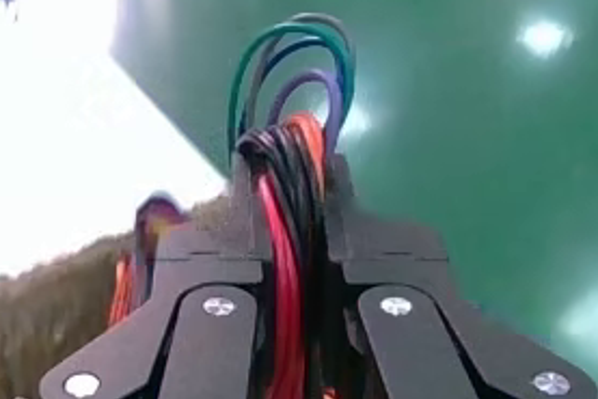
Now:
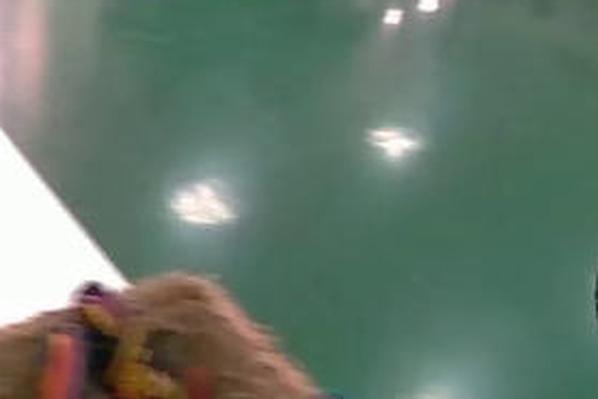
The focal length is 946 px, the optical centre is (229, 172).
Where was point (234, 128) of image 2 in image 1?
[362, 33]
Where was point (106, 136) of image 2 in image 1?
[229, 54]
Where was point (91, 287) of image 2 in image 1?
[161, 201]
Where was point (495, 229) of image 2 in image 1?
out of view
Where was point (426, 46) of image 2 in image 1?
out of view
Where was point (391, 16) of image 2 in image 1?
out of view
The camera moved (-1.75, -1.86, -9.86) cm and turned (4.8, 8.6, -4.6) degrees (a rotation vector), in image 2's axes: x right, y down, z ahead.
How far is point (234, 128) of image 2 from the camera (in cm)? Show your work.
In image 1: (362, 33)
Lens distortion: small
Without the rotation = (362, 33) rotated by (-4.8, -8.6, 4.6) degrees = (226, 119)
Parallax in y = 119 - 128 = -9 px, too small to triangulate
Estimated depth: about 247.0 cm
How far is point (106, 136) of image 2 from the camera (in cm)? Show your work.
In image 1: (229, 54)
Lens distortion: small
Without the rotation = (229, 54) rotated by (-4.8, -8.6, 4.6) degrees = (93, 128)
Parallax in x = 93 - 106 = -13 px
Pixels from centre = 93 - 229 = -136 px
Depth = (focal length * move right - pixels from centre * move ahead) / parallax = (946 * (-1.75) - (-136) * (-9.86)) / (-13) = (-1655.5 - 1340.96) / (-13) = -2996.46 / (-13) = 230.5 cm
